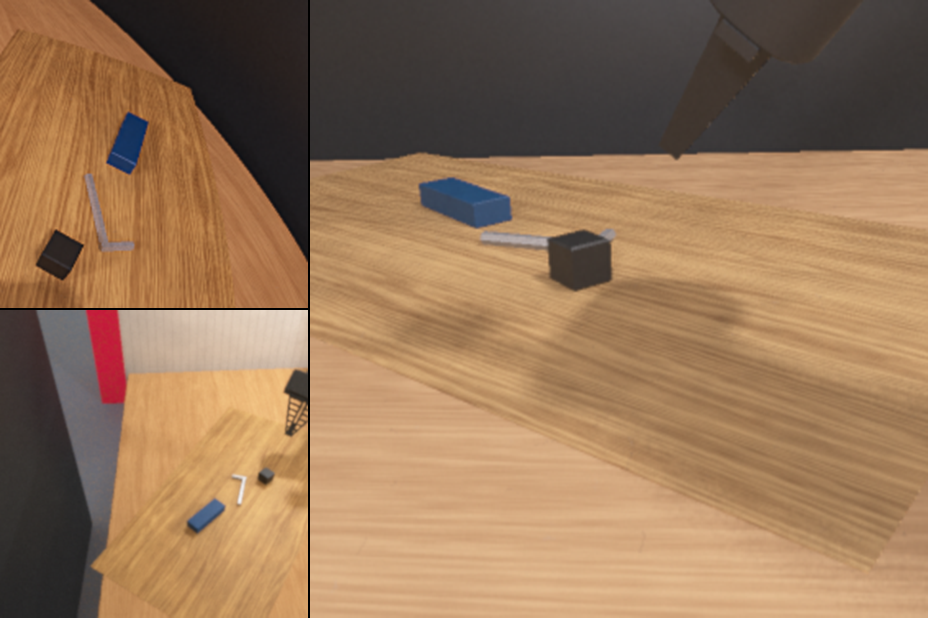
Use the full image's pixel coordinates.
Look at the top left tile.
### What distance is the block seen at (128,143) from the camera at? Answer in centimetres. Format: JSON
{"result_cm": 34.3}

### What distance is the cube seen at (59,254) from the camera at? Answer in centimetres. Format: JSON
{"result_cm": 20.9}

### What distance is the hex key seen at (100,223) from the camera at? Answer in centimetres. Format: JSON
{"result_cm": 26.6}

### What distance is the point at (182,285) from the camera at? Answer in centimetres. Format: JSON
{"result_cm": 27.5}

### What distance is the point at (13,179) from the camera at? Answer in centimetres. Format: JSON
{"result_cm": 26.0}

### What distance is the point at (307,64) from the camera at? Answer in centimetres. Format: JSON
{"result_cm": 59.7}

